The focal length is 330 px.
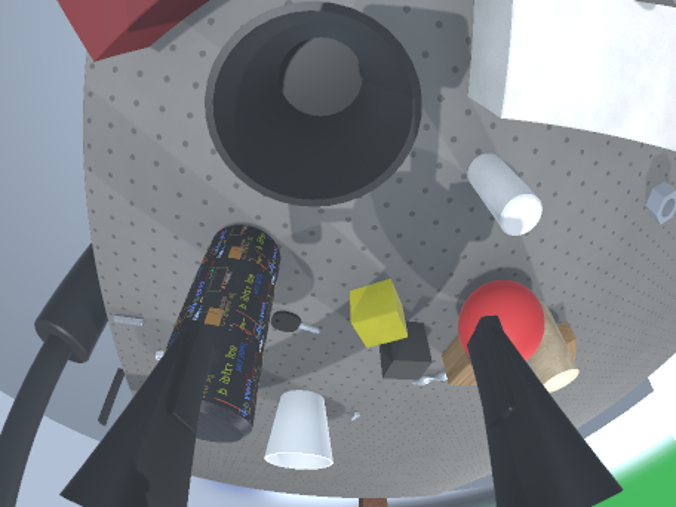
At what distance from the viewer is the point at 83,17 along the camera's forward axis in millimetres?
85

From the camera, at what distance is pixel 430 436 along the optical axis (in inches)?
19.76

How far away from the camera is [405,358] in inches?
10.11

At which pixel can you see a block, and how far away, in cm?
(406, 355), 25.9 cm

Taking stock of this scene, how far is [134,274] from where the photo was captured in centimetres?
25.3

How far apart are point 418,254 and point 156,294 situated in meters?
0.230

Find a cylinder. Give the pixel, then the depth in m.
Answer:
(504, 194), 0.154 m

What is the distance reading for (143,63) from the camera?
0.147 m

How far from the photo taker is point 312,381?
35.8cm

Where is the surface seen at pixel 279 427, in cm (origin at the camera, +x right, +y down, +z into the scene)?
(-6.5, 19.7, 33.3)

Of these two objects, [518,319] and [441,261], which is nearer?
[518,319]

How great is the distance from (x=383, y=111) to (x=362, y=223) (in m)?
0.102

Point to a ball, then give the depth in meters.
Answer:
(510, 310), 0.209 meters

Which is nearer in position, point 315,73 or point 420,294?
point 315,73

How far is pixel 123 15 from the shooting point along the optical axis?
0.089 m

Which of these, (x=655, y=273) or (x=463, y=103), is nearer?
(x=463, y=103)

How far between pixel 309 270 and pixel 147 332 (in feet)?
0.673

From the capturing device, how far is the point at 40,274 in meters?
1.099

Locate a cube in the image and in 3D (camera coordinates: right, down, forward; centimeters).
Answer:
[377,313], at (2.8, 4.3, 23.4)

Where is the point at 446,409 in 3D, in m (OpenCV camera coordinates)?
(0.159, 0.228, 0.426)

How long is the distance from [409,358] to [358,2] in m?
0.252

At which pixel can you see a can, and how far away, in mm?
[233,326], 156 mm

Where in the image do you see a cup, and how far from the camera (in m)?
(313, 104), 0.167 m
